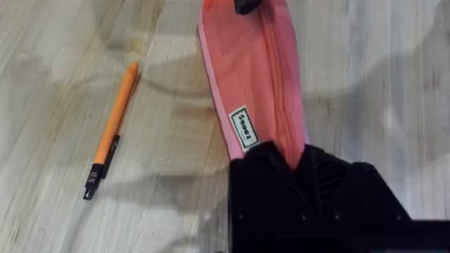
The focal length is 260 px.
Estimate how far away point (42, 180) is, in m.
0.238
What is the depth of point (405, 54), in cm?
31.5
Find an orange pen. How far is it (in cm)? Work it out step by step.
Location: (112, 133)
Edges: (88, 200), (137, 63)
Span in pixels = √((137 - 88)² + (200 - 63)²) = 145 px
Physical span ≈ 14.5 cm
Depth = focal length · physical span / span in pixels = 260 · 14.5 / 145 = 26.0 cm
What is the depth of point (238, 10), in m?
0.194
